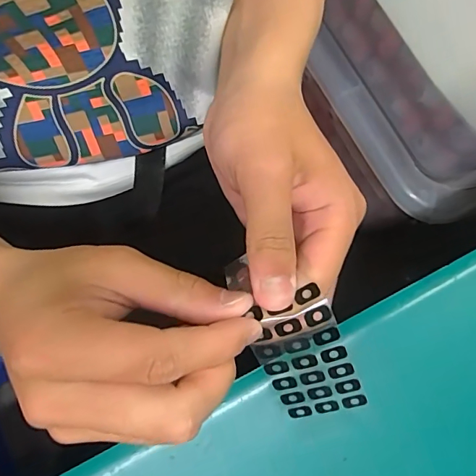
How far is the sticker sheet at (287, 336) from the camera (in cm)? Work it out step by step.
Opposite edges: (244, 254), (307, 416)
Physical size ~ 7.7 cm
Apparent size = sqrt((307 - 244)**2 + (416 - 254)**2) = 174 px
Focal length ~ 450 px
Depth = focal length * physical size / apparent size = 450 * 7.7 / 174 = 19.9 cm
